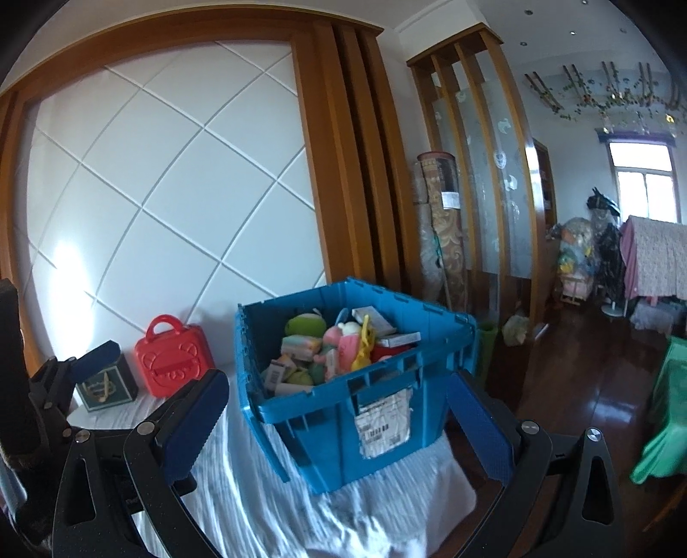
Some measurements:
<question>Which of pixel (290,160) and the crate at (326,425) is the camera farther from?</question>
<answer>pixel (290,160)</answer>
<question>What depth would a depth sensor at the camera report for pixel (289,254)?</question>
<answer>1.137 meters</answer>
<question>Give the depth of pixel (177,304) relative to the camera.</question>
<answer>0.938 meters</answer>
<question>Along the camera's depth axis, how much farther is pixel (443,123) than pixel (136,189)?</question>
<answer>0.601 meters</answer>
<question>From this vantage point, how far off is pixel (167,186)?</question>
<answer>0.839 meters</answer>
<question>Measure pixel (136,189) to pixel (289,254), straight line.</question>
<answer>0.739 meters</answer>
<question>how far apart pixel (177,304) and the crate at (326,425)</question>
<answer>0.865 meters</answer>
